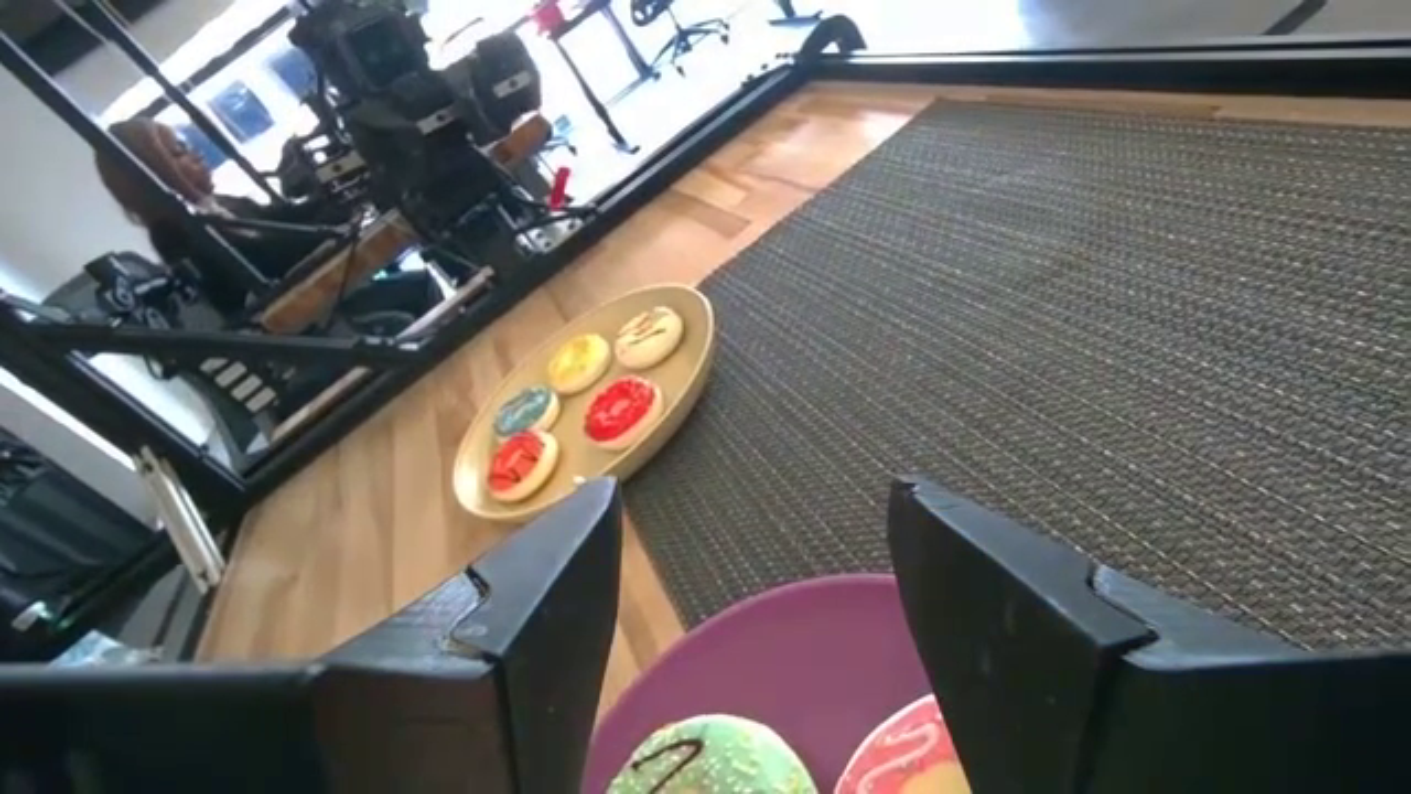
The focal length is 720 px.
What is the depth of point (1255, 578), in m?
0.20
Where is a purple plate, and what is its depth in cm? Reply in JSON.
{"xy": [801, 662], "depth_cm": 24.5}
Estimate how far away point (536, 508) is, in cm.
40.0
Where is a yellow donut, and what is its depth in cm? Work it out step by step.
Pixel: (580, 362)
Endpoints: (553, 388), (603, 338)
Span in the image = √((603 − 553)² + (388 − 338)²) = 71 px
Physical span ≈ 4.9 cm
Distance from the camera = focal length × physical span ÷ span in the image = 720 × 4.9 ÷ 71 = 49.7 cm
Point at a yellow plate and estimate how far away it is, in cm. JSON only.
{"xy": [609, 316], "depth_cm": 52.3}
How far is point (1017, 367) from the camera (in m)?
0.31
